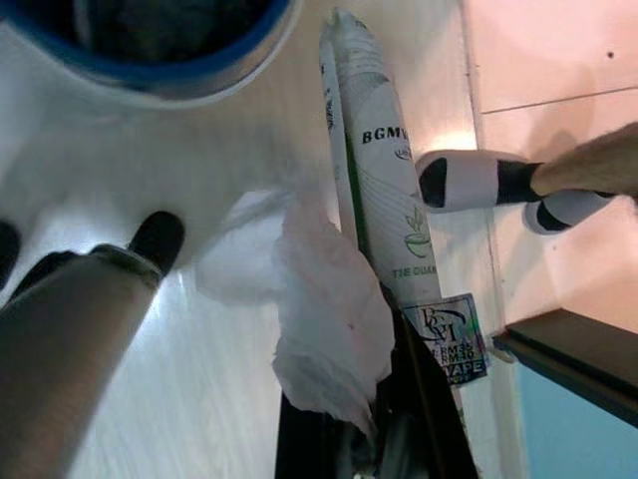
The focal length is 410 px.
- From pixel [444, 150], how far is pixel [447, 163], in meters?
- Around 0.06 m, point to point.
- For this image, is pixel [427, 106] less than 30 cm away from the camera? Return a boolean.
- False
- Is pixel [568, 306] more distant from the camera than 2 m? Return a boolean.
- False
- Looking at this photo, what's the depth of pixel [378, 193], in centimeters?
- 12 cm, roughly.
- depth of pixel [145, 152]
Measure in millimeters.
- Roughly 618 mm from the viewpoint.
